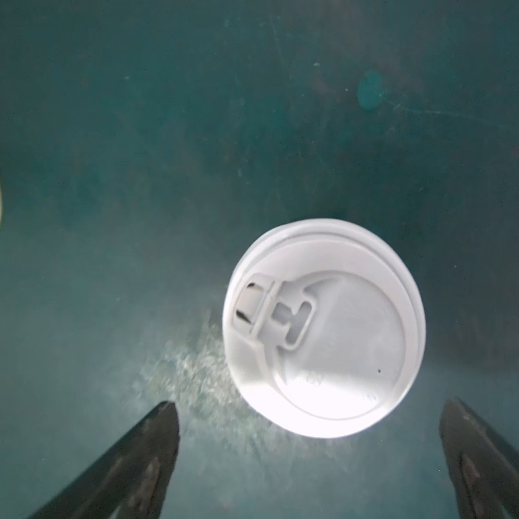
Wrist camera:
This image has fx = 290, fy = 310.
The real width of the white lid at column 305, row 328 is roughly 0.081 m.
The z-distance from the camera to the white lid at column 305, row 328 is 0.117 m.
